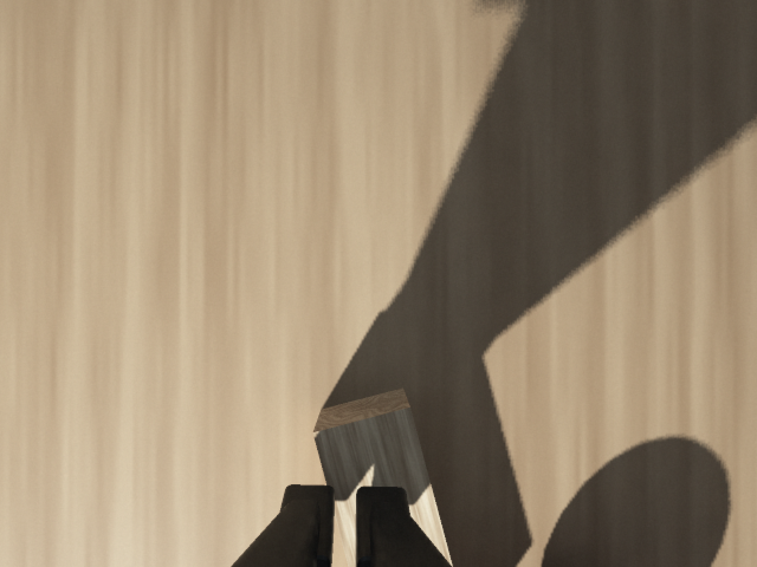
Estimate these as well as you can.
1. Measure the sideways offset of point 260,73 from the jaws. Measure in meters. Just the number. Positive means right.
-0.023
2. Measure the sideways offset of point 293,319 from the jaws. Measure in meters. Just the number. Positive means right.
-0.014
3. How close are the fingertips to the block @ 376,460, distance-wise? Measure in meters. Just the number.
0.013
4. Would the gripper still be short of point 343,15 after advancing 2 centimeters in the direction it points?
Yes
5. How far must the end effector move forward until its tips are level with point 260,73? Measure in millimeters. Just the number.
44
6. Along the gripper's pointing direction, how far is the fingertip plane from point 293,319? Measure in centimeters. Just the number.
3.5
